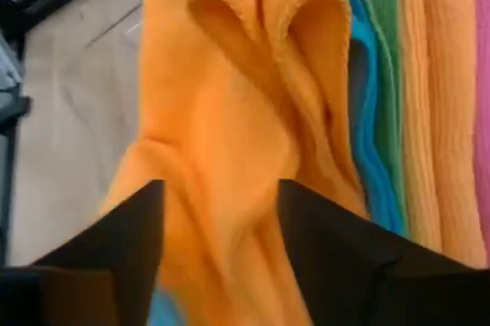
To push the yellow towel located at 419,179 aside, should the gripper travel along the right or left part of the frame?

right

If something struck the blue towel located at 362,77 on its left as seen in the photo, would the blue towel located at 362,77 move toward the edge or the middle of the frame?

the edge

